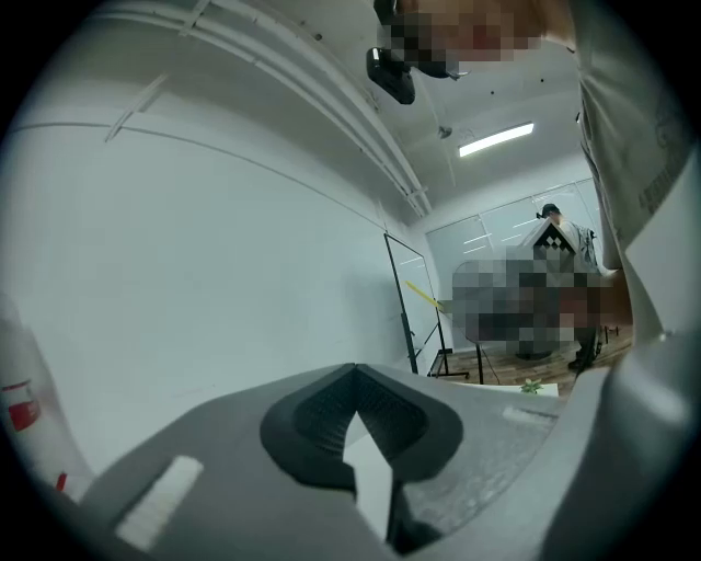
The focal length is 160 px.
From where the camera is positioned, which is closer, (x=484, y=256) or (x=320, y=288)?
(x=320, y=288)

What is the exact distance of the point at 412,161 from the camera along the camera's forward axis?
2.432m

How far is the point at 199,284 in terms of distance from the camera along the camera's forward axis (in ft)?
1.512

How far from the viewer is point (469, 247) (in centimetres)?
246.7

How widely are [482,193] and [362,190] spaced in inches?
90.15

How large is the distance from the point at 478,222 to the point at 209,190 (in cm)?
339.3

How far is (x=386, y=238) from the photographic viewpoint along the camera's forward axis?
3.624ft

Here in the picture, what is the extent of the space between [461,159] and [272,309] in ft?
12.596

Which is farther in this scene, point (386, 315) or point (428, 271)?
point (428, 271)

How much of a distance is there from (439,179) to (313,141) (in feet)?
8.352

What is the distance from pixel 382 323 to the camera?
53.59 inches

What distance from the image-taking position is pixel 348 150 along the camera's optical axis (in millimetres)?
1909

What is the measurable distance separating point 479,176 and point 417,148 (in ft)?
4.197

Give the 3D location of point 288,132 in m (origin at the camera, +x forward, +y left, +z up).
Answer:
(1.028, 0.513, 1.221)

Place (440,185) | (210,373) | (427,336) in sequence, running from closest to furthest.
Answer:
(210,373), (427,336), (440,185)

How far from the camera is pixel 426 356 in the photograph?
198.5cm

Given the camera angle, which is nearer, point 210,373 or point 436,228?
point 210,373

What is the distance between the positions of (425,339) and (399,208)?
8.544 feet

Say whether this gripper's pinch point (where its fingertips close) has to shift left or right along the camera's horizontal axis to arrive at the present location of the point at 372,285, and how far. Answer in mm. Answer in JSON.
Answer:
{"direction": "right", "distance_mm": 174}

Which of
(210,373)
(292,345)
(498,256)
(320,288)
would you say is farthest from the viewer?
(498,256)

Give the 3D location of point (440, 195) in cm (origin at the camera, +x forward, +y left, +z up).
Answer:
(268.9, -168.2, 161.6)

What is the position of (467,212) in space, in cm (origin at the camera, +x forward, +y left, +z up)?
(245.1, -204.5, 122.7)

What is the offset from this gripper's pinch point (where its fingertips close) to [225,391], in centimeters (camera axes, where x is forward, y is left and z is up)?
(32.0, 45.1, -33.5)

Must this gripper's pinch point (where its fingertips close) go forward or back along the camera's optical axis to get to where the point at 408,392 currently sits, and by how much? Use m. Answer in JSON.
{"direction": "back", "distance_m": 0.038}

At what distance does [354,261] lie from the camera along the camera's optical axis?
4.147 ft

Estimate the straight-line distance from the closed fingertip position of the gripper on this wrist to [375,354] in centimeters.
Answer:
118.2

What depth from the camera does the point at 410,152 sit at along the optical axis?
2.227 metres
